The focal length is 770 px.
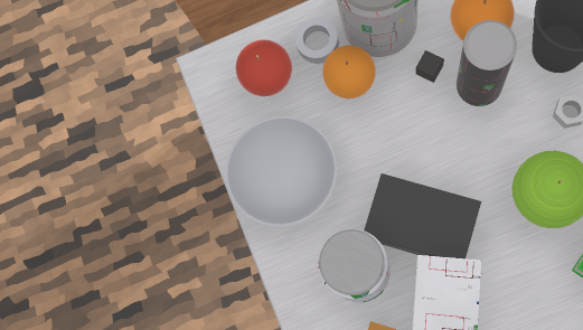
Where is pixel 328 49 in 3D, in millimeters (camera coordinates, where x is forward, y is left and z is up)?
(910, -44, 137)

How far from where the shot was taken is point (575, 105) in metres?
0.86

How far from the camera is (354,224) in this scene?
2.887 ft

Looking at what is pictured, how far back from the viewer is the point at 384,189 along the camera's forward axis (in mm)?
845

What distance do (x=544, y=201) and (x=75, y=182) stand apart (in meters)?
1.35

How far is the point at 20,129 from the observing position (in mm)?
1929

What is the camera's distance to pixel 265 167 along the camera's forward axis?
90.6 centimetres

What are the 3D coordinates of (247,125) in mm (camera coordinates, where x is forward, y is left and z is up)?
(925, 52, 47)

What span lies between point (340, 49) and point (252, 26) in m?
0.14

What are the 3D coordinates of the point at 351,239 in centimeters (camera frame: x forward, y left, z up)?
(75.1, -5.9, -7.4)

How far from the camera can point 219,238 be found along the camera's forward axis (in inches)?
70.55

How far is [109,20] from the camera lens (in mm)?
1957

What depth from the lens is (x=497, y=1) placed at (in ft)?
2.77

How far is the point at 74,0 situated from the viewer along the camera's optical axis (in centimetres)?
198.5
